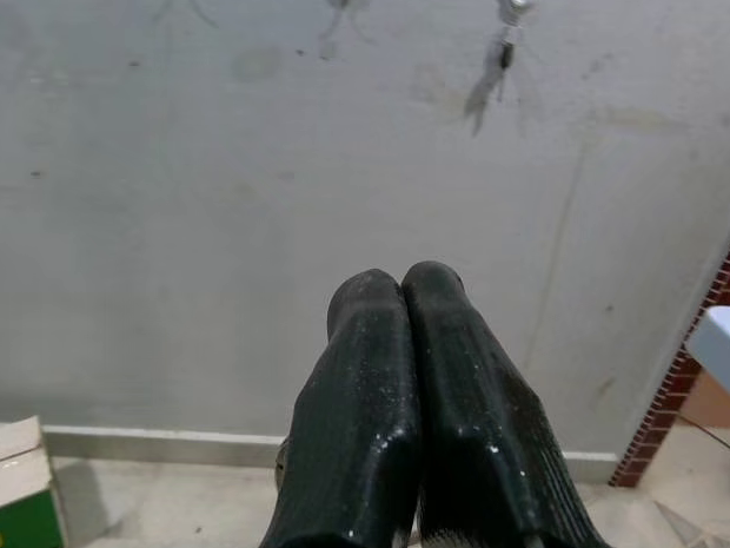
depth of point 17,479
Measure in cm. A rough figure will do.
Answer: 84cm, roughly.
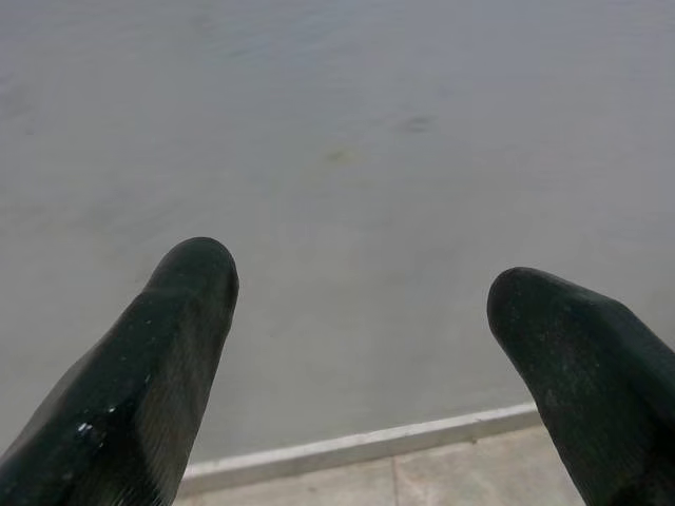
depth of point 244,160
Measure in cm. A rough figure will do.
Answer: 36cm, roughly.
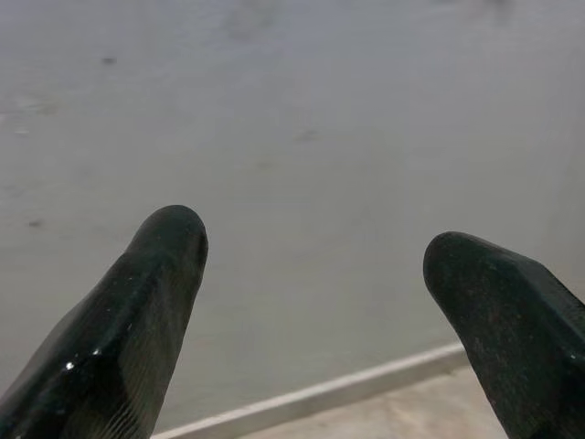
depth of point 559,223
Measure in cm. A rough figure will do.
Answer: 76cm, roughly.
